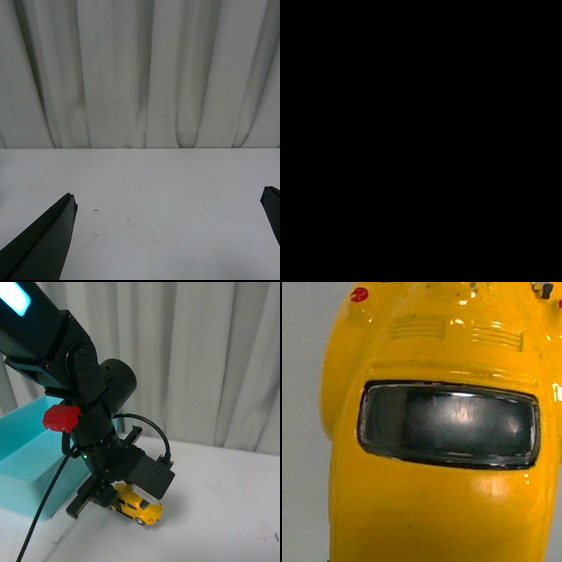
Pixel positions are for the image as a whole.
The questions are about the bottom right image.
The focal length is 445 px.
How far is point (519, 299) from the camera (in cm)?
7.1
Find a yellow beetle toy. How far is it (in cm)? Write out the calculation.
Position in the image: (451, 532)
Opposite edges: (330, 462), (557, 483)
Size in the image = √((557 − 330)² + (483 − 462)²) = 228 px
True size ≈ 3.5 cm
Depth = focal length × true size ÷ size in the image = 445 × 3.5 ÷ 228 = 6.8 cm
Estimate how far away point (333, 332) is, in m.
0.077
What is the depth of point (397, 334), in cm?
6.7
